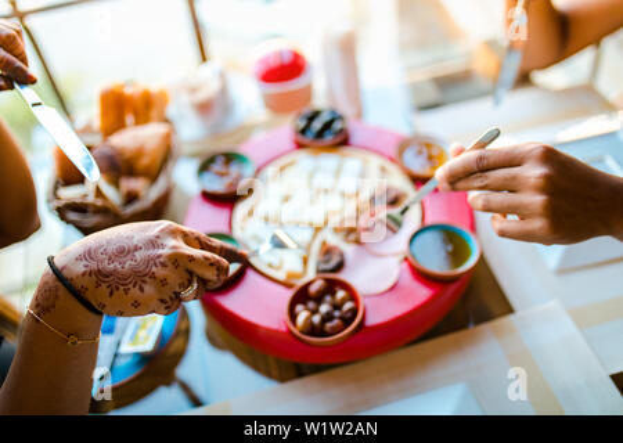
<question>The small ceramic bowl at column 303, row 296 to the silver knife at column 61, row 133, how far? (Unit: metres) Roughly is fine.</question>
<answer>approx. 0.32 m</answer>
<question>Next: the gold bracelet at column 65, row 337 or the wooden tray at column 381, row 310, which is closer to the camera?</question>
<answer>the gold bracelet</answer>
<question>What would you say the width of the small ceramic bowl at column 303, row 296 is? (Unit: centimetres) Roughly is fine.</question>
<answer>approx. 9 cm</answer>
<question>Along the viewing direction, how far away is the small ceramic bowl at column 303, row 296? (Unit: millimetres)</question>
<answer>approx. 735 mm</answer>
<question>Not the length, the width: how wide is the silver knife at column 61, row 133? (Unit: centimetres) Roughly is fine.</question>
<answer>approx. 2 cm</answer>
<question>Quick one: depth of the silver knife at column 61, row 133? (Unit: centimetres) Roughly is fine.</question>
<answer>approx. 57 cm</answer>
